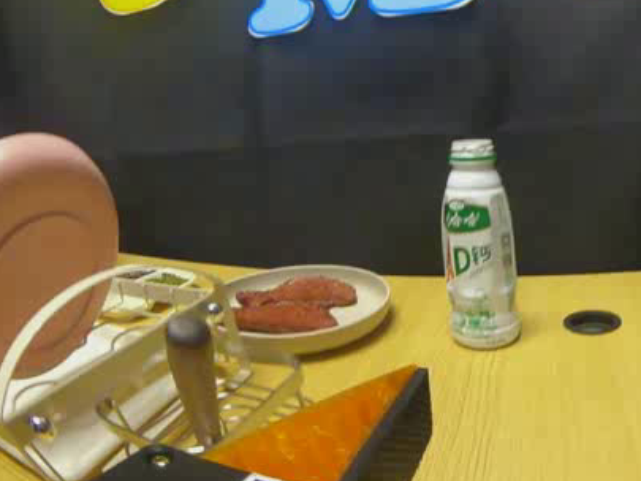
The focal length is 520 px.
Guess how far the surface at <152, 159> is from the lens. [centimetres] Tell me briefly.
Measured from the camera, the surface at <152, 159> is 83.4 cm away.
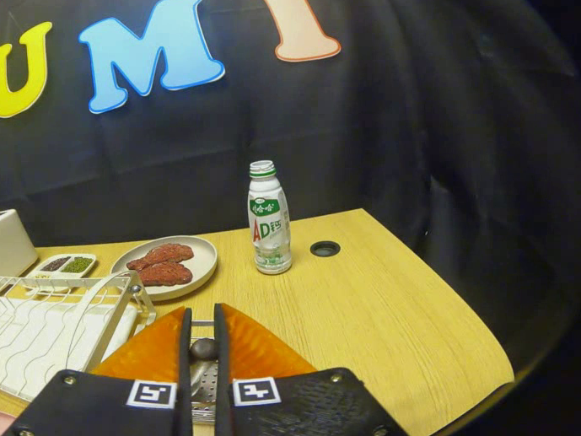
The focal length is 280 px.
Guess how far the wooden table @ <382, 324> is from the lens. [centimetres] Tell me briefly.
Measured from the camera, the wooden table @ <382, 324> is 30.6 cm away.
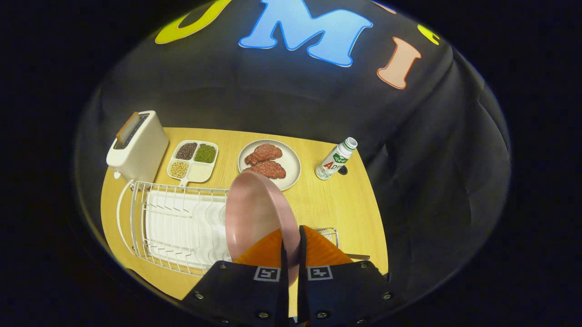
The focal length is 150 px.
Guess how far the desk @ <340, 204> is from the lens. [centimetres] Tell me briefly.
Measured from the camera, the desk @ <340, 204> is 48.4 cm away.
